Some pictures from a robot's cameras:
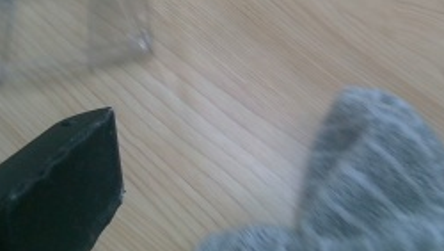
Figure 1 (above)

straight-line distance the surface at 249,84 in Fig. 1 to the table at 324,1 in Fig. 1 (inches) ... 4
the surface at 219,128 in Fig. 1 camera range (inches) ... 9
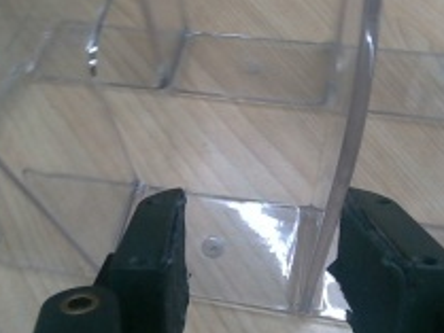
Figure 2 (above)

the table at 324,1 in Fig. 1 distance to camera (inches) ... 11
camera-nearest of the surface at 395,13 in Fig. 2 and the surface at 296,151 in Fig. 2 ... surface at 296,151 in Fig. 2
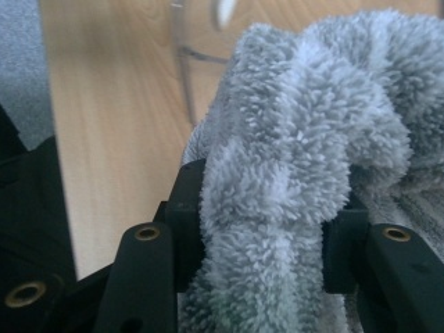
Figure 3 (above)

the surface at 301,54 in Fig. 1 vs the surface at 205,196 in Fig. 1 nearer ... surface at 205,196 in Fig. 1
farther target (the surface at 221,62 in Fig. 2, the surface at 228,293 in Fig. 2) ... surface at 221,62 in Fig. 2
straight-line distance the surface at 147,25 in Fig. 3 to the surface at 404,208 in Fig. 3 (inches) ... 10
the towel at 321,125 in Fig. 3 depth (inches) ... 3
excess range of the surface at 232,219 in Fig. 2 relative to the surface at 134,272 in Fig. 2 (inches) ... 5
